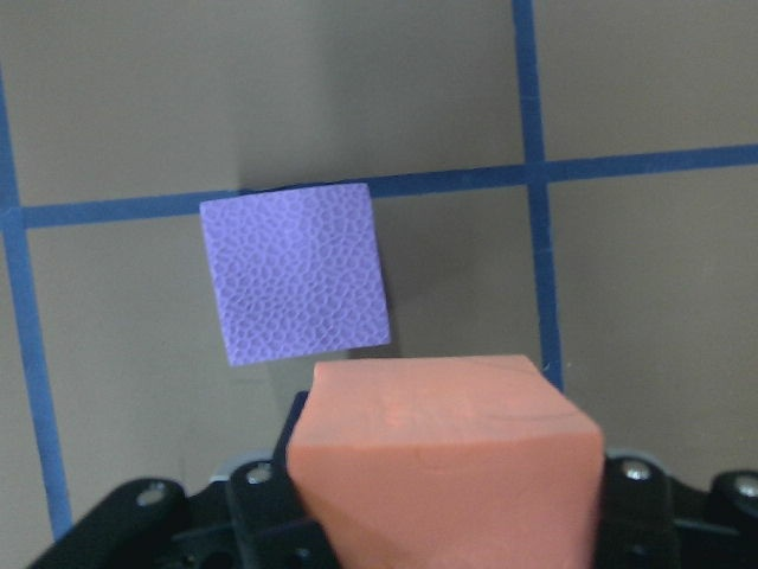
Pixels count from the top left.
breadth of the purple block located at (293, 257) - 6 centimeters
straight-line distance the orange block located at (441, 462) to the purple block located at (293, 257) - 11 centimeters
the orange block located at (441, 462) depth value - 11 centimeters
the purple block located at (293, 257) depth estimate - 20 centimeters
